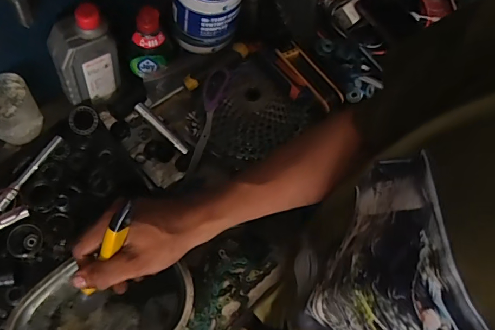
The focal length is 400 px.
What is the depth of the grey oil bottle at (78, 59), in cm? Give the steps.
Opposite edges: (75, 8), (108, 99)
Physical size ≈ 13.5 cm
Size in the image = √((108 - 75)² + (99 - 8)²) = 97 px
Distance = focal length · physical size / size in the image = 400 · 13.5 / 97 = 55.7 cm
